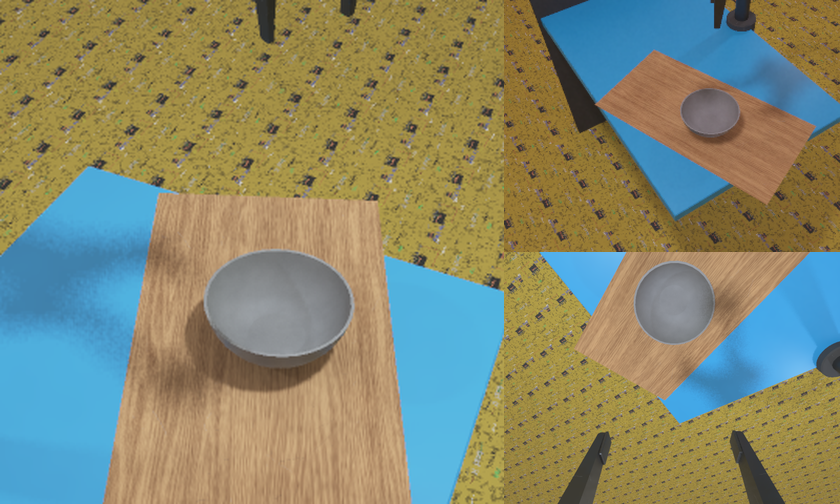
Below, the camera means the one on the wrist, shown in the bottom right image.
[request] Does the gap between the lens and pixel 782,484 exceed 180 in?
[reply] no
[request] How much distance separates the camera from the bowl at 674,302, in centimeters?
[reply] It's about 39.0 cm away.
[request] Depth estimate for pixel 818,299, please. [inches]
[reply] That's 15.6 in.
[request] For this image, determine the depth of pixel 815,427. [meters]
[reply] That's 1.540 m.
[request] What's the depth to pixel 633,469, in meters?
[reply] The camera is 1.826 m from pixel 633,469.
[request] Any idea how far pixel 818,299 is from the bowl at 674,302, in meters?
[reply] That's roughly 0.290 m.
